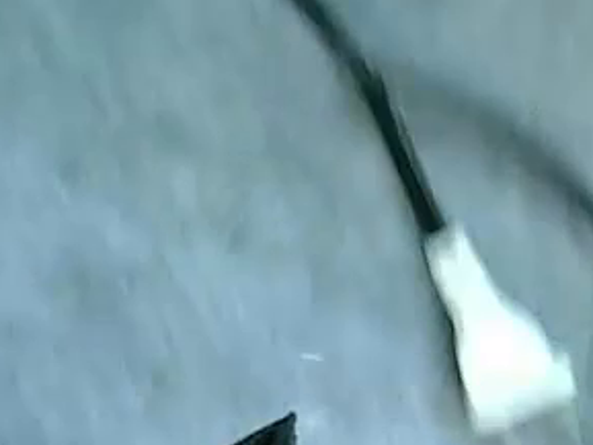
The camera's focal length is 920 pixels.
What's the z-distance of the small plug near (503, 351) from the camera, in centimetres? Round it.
19 centimetres, roughly.
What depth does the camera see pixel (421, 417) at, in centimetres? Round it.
Close to 20 centimetres.
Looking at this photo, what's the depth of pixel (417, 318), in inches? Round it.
Its depth is about 8 inches.
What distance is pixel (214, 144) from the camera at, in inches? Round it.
That's 8 inches.
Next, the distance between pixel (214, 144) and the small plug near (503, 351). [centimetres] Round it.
approx 7 centimetres
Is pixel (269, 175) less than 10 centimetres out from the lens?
no
